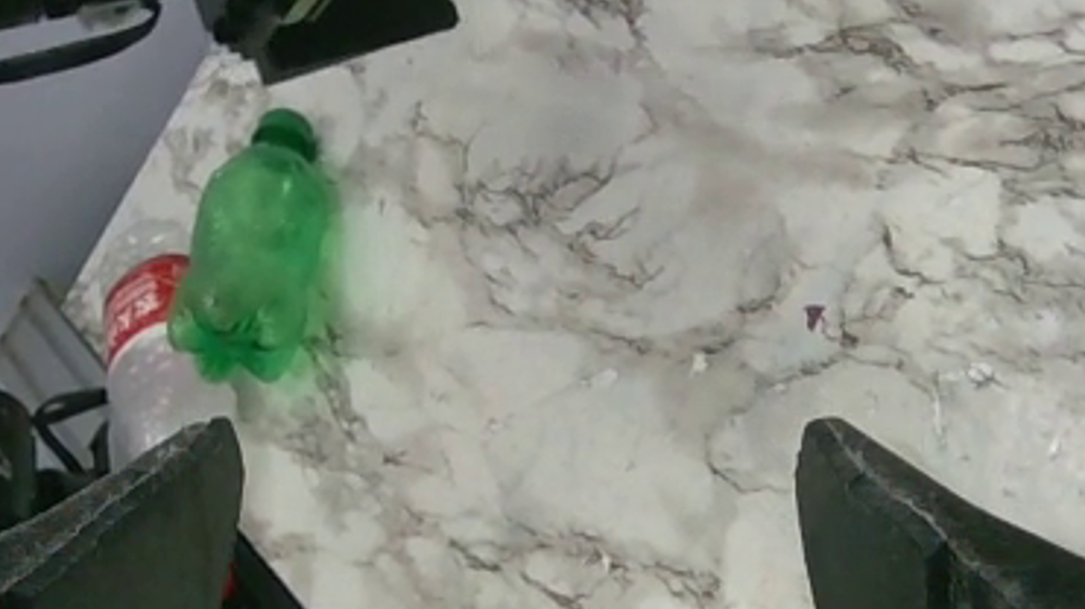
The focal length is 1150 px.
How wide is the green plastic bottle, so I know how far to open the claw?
roughly 6.3cm
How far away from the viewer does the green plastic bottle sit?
roughly 51.5cm
